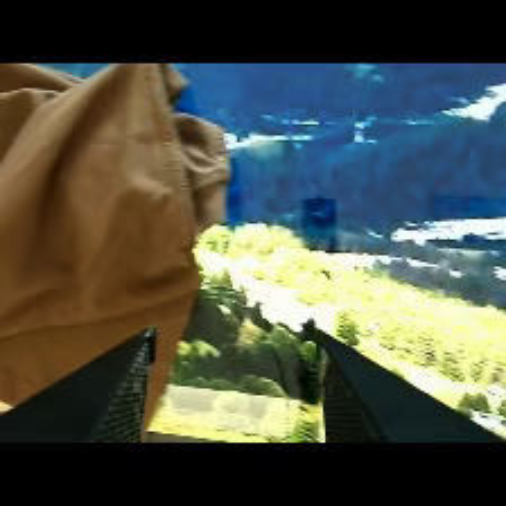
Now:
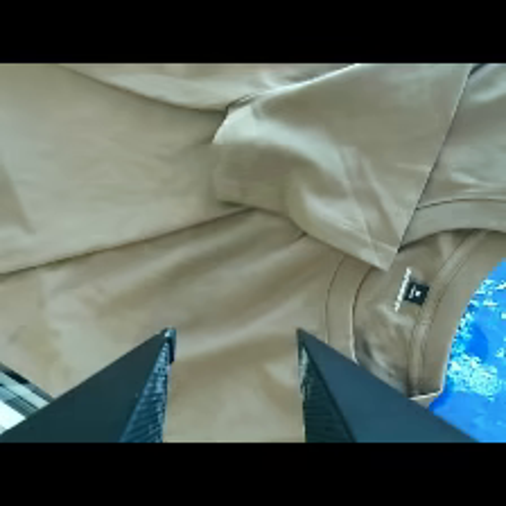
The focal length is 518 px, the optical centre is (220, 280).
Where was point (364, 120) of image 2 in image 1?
out of view
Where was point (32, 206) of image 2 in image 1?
out of view
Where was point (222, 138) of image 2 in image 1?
out of view
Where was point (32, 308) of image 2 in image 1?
out of view
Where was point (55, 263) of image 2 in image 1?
out of view
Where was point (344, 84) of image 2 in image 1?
out of view
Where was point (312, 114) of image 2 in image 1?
out of view
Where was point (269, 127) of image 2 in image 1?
out of view
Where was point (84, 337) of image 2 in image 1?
out of view
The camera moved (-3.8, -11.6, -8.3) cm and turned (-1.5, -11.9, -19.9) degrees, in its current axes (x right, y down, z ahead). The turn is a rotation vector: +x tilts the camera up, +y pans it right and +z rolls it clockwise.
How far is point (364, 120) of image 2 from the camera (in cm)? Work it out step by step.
In image 1: out of view, so can't triangulate
Depth by eye ≈ 39.5 cm
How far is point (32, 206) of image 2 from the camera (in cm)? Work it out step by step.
In image 1: out of view, so can't triangulate
Depth by eye ≈ 49.2 cm
